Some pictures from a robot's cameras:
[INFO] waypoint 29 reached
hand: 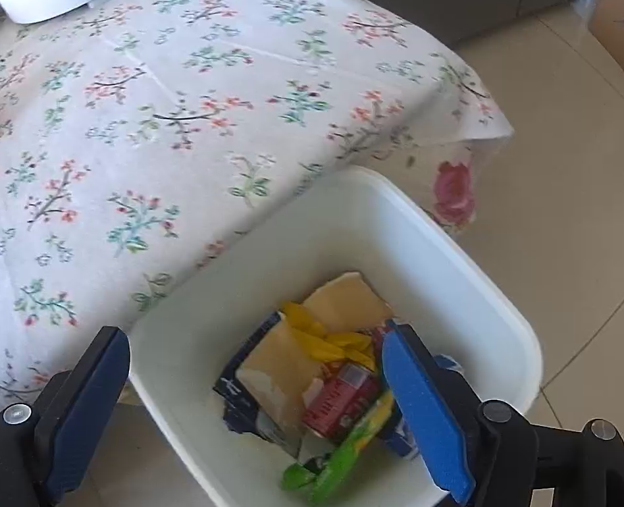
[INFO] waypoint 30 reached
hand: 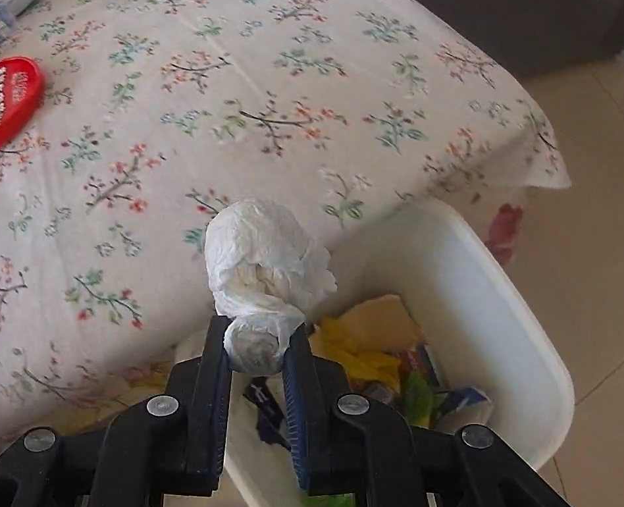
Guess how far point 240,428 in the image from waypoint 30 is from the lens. Roughly 288 millimetres
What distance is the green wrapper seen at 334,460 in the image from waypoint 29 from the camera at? Roughly 308 millimetres
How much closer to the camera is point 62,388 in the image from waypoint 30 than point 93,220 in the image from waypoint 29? 35 millimetres
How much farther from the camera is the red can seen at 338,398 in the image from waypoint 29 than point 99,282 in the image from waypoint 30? 193 millimetres
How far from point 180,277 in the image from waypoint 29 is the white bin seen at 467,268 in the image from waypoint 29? Roughly 183 millimetres
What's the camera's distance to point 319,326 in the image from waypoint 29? Roughly 431 millimetres
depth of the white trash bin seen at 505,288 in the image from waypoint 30 Roughly 265 millimetres
